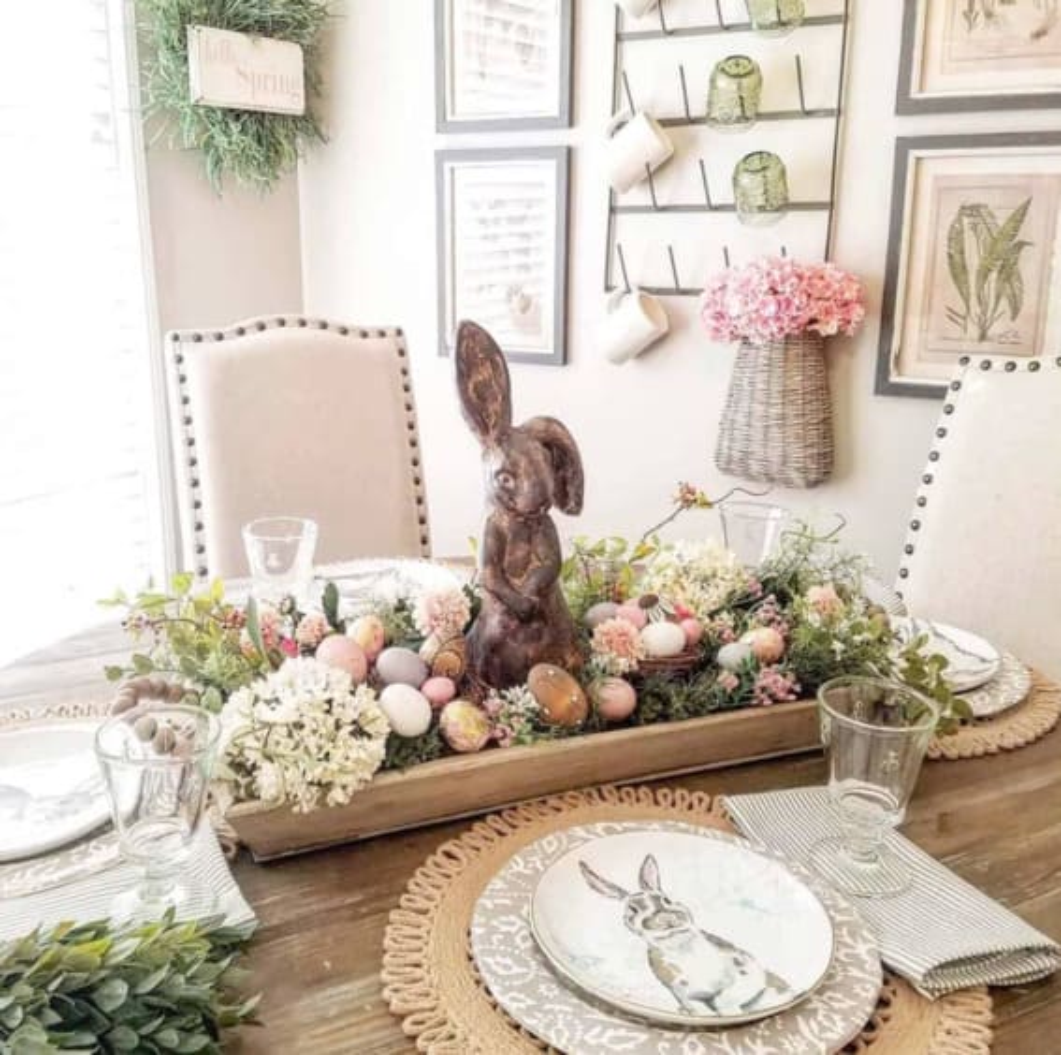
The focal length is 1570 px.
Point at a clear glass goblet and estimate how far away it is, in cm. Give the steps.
Pixel: (871, 779)
Opposite edges: (859, 896), (878, 678)
Span in the image = sqrt((878 - 859)**2 + (896 - 678)**2) = 219 px
True span ~ 15.9 cm
Distance from the camera = focal length * true span / span in the image = 1570 * 15.9 / 219 = 114.0 cm
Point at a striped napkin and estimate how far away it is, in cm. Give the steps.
Pixel: (917, 915)
Opposite edges: (734, 795), (1033, 979)
Span in the image = sqrt((1033 - 734)**2 + (979 - 795)**2) = 351 px
True span ~ 23.4 cm
Distance from the camera = focal length * true span / span in the image = 1570 * 23.4 / 351 = 104.7 cm
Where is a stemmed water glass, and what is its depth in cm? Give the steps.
Pixel: (158, 803)
Opposite edges: (156, 706), (159, 915)
Span in the image = sqrt((159 - 156)**2 + (915 - 706)**2) = 209 px
True span ~ 14.0 cm
Distance from the camera = focal length * true span / span in the image = 1570 * 14.0 / 209 = 105.2 cm
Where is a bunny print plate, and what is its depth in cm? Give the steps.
Pixel: (682, 928)
Opposite edges: (532, 902), (831, 954)
Span in the image = sqrt((831 - 532)**2 + (954 - 902)**2) = 303 px
True span ~ 20.0 cm
Distance from the camera = focal length * true span / span in the image = 1570 * 20.0 / 303 = 103.6 cm
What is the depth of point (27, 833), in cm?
113.6
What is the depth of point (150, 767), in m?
1.024
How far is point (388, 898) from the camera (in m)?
1.089
